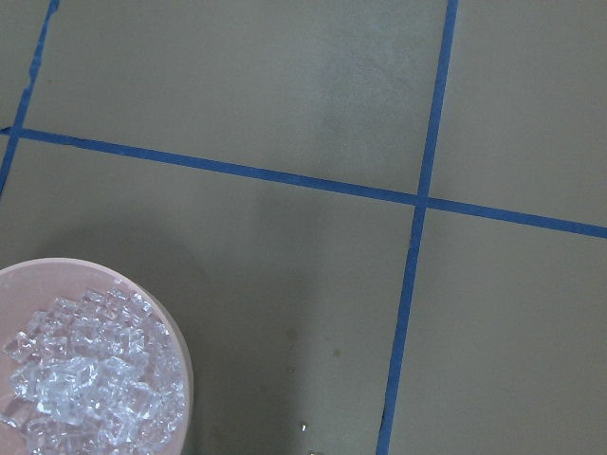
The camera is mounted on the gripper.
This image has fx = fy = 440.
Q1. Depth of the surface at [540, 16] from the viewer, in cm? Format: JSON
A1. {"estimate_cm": 42.9}

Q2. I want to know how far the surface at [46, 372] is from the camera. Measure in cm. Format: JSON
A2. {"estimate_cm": 34.9}

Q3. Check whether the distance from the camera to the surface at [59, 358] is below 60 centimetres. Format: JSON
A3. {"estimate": true}

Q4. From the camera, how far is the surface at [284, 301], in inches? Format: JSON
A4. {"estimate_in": 15.7}

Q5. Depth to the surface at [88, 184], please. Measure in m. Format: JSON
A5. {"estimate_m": 0.423}

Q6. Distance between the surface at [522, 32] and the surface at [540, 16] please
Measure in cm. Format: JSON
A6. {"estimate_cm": 2.5}

